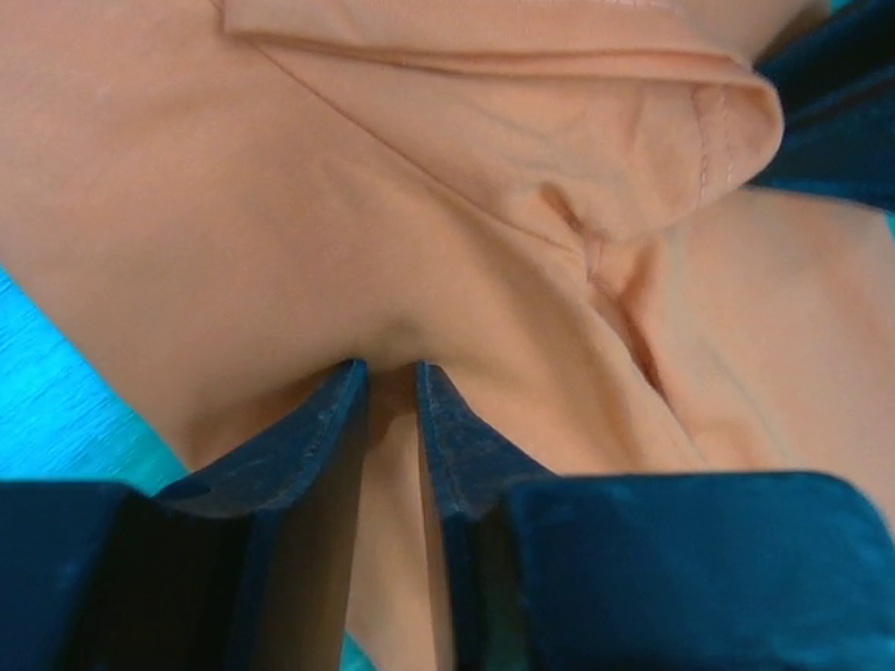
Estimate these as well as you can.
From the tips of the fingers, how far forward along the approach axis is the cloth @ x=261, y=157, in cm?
2.9 cm
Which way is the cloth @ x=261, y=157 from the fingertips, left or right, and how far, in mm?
28 mm left
